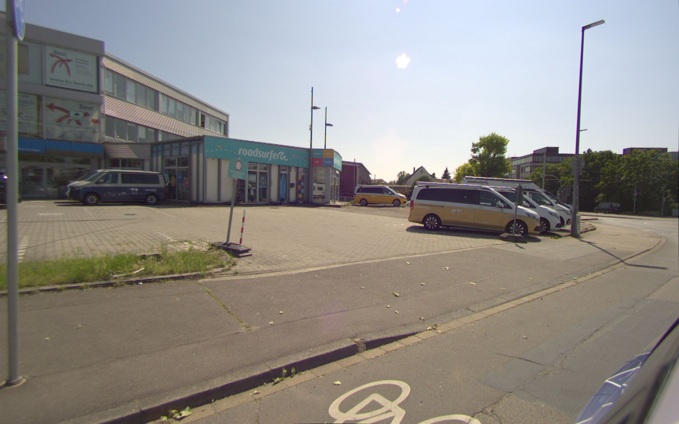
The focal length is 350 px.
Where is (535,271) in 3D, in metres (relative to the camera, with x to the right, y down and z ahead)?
(4.46, 1.36, 7.82)

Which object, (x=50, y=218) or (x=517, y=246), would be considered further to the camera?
(x=50, y=218)

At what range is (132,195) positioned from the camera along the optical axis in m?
20.6

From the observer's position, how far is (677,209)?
55.5 m

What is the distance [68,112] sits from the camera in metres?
24.1

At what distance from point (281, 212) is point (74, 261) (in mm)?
14208

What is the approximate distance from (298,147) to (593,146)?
8021 centimetres

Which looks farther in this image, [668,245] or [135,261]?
[668,245]

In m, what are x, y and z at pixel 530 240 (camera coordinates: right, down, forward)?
(7.05, 1.13, 12.63)

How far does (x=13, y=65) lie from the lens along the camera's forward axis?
2.50m

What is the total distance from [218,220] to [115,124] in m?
26.6

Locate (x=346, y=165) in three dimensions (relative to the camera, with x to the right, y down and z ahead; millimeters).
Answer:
(2305, -7998, 68302)

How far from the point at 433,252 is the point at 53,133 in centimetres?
2670

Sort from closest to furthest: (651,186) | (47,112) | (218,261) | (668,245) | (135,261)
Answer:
(135,261) < (218,261) < (668,245) < (47,112) < (651,186)

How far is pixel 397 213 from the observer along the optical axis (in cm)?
2304

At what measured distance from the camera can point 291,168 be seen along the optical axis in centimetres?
2772

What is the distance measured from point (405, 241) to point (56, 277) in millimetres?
8588

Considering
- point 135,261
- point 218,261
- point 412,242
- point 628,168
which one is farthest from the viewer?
point 628,168

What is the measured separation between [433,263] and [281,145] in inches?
810

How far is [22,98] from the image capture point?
8.33 ft

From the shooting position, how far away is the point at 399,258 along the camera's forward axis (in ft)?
26.7

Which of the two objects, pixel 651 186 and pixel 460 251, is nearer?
pixel 460 251

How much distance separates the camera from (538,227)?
43.8 ft
